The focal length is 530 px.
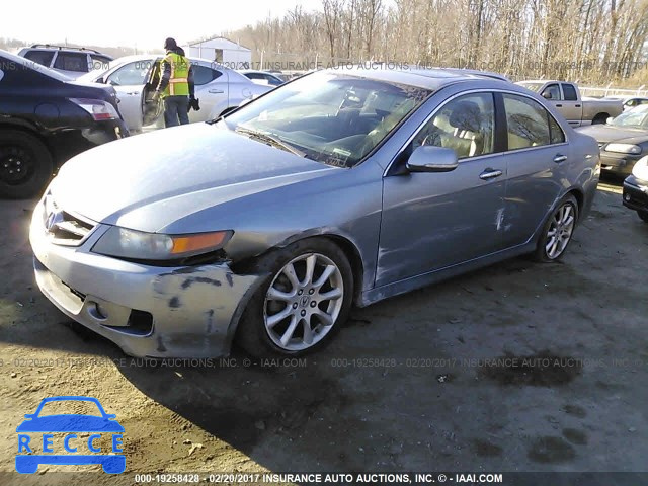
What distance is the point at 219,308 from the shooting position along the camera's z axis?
2617 mm

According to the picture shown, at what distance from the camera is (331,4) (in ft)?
148

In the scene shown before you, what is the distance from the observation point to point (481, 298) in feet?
13.7

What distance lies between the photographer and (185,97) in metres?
7.92

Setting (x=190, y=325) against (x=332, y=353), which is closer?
(x=190, y=325)

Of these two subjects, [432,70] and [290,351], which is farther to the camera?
[432,70]

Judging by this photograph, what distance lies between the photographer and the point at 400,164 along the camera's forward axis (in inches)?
130

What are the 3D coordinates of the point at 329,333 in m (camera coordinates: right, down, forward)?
(0.03, 0.55, 3.20)

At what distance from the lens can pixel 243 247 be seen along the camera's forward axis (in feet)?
8.69

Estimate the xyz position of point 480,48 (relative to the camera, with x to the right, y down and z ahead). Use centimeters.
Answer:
(1031, -1285, 3500)

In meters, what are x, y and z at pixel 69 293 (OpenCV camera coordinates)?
(-1.32, 0.26, 2.75)

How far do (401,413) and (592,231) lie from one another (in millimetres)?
4648

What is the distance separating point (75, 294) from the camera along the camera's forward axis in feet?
8.90

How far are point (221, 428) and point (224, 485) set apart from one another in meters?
0.34

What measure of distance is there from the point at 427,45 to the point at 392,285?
36066 millimetres

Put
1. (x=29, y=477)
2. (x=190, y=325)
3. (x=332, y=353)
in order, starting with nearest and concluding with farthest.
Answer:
(x=29, y=477)
(x=190, y=325)
(x=332, y=353)

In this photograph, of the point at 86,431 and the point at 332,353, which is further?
the point at 332,353

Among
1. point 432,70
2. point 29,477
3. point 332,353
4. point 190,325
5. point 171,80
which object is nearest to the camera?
point 29,477

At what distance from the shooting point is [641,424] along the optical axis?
2.80 meters

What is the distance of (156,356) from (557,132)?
12.7 ft

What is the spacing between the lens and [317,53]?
50625mm

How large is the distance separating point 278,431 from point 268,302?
686 millimetres

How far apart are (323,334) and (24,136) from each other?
4035mm
